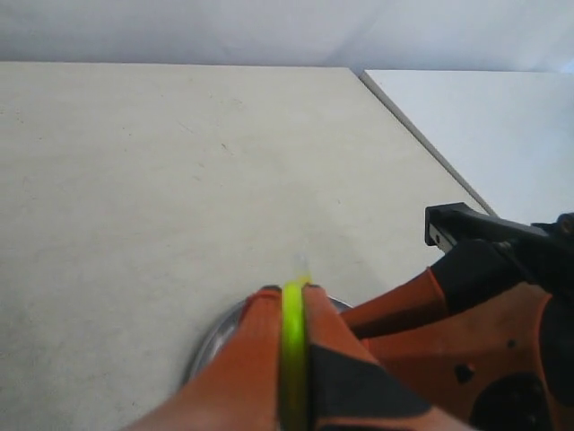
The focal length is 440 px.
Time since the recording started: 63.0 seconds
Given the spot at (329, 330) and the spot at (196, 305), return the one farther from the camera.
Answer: The spot at (196, 305)
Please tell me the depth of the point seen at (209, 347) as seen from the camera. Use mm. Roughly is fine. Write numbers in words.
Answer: Four hundred four millimetres
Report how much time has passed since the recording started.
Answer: 63.0 seconds have passed since the recording started.
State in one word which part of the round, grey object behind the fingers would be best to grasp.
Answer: Rim
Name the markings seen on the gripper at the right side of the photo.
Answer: Dark patches and spots
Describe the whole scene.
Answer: A gripper reaches in over a mostly bare, pale surface, with a bright yellow-green strip between its fingers. Part of a round, grey object shows behind the fingers. A white panel or surface is at the right, and a pale grey area runs along the top.
